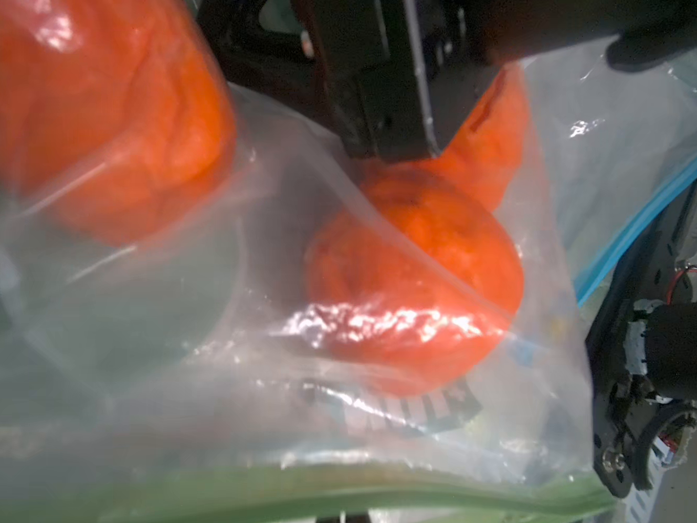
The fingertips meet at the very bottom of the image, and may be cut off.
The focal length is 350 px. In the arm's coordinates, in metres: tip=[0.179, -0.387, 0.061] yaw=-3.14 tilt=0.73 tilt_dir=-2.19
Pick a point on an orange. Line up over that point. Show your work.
Orange: at (87, 94)
Where the gripper would land: (285, 461)
Offset right in the image ≈ -0.061 m
Offset up in the image ≈ 0.088 m
Image right, in the arm's axes = (cos(yaw), sin(yaw)) = (cos(-3.14), sin(-3.14)) = (-1.000, -0.002)
Image up, in the arm's axes = (-sin(yaw), cos(yaw)) = (0.002, -1.000)
Move = offset right × image right + offset up × image up = -0.061 × (-1.000, -0.002) + 0.088 × (0.002, -1.000) = (0.061, -0.088) m
Target = tip + move = (0.179, -0.387) + (0.061, -0.088) = (0.240, -0.475) m
Length of the move = √(0.061² + (-0.088)²) = 0.107 m
Lined up before the move (within 0.02 m)? 0.107 ≥ 0.02, so no
